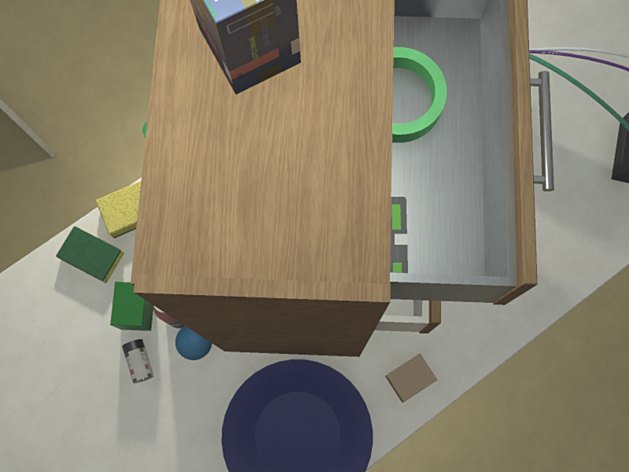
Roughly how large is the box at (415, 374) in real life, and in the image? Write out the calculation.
True size ≈ 6.2 cm
Edges: (394, 389), (428, 366)
Size in the image = √((428 - 394)² + (389 - 366)²) = 41 px
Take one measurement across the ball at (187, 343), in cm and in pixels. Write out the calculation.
True size ≈ 5.2 cm
Edges: (176, 336), (205, 355)
Size in the image = √((205 - 176)² + (355 - 336)²) = 35 px
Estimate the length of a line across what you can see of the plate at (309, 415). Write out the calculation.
True size ≈ 21.9 cm
Edges: (225, 415), (369, 415)
Size in the image = 369 - 225 = 144 px
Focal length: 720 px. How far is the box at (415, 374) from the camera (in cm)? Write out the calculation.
Distance = focal length · true size / size in the image = 720 · 6.2 / 41 = 108.9 cm
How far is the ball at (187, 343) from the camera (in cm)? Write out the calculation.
Distance = focal length · true size / size in the image = 720 · 5.2 / 35 = 107.0 cm
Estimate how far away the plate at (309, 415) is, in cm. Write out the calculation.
Distance = focal length · true size / size in the image = 720 · 21.9 / 144 = 109.5 cm
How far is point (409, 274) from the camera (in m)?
0.637
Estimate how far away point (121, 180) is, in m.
1.975
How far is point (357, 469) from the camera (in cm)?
107.2
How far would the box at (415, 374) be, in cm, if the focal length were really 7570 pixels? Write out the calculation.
Distance = focal length · true size / size in the image = 7570 · 6.2 / 41 = 1144.7 cm
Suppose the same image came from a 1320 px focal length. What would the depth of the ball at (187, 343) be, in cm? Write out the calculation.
Distance = focal length · true size / size in the image = 1320 · 5.2 / 35 = 196.1 cm
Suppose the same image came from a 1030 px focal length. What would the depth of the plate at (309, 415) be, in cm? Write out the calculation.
Distance = focal length · true size / size in the image = 1030 · 21.9 / 144 = 156.6 cm
